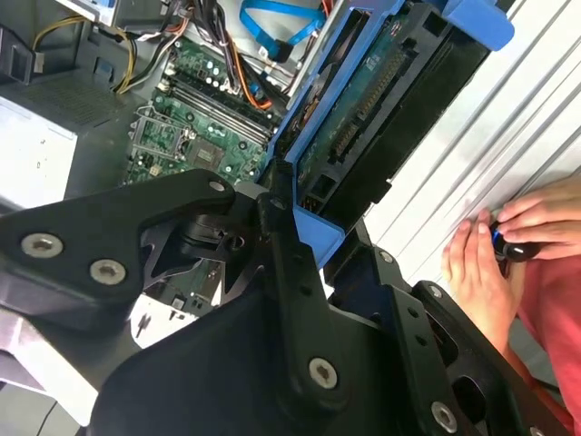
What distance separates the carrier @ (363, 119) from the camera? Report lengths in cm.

11.8 centimeters.

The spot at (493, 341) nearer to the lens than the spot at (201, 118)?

No.

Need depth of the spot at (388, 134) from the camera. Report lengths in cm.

11.7 centimeters.

